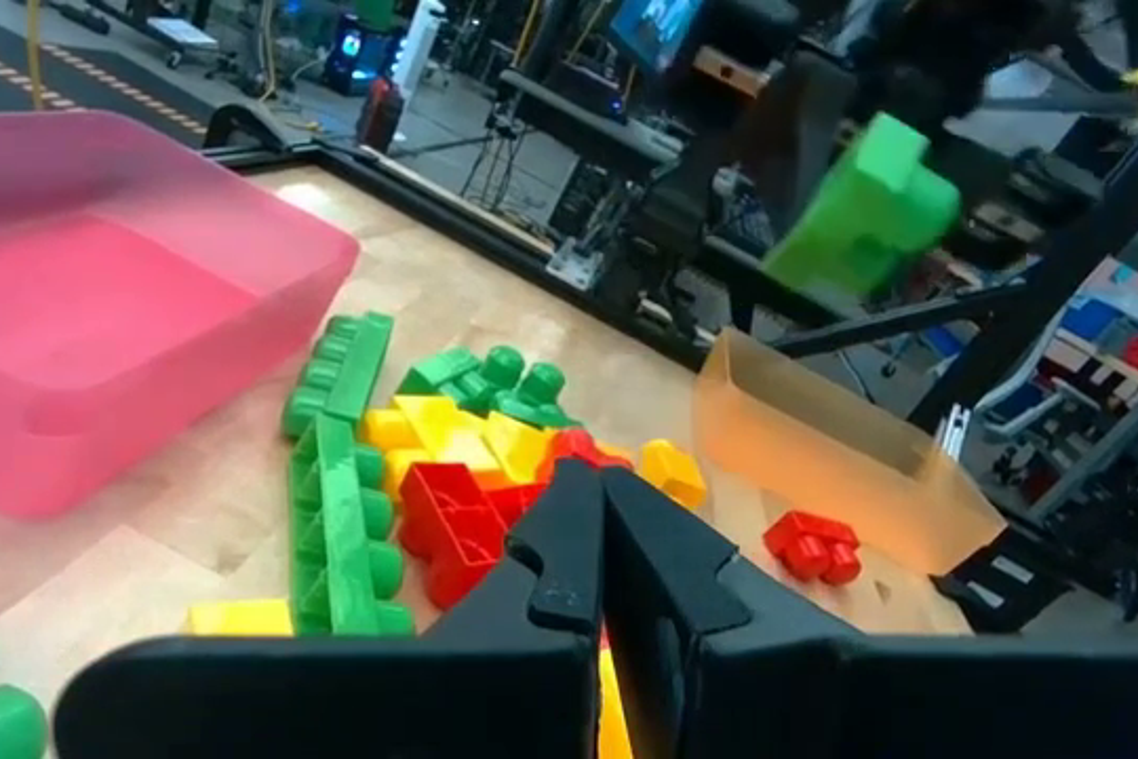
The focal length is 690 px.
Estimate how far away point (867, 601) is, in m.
0.48
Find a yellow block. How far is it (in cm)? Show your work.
Position in the image: (218, 620)
Opposite edges: (188, 617), (289, 617)
Size in the image = 289 - 188 = 101 px
Physical size: about 3.2 cm
Depth = focal length * physical size / size in the image = 690 * 3.2 / 101 = 21.9 cm
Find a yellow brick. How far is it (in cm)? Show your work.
Position in the image: (669, 466)
Opposite edges: (643, 450), (705, 494)
Size in the image = sqrt((705 - 643)^2 + (494 - 450)^2) = 76 px
Physical size: about 4.7 cm
Depth = focal length * physical size / size in the image = 690 * 4.7 / 76 = 42.7 cm
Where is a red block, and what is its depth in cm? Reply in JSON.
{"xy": [452, 530], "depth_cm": 28.6}
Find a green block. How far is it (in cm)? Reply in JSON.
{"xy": [344, 559], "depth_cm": 25.2}
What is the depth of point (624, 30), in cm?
121.2
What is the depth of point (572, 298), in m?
0.75
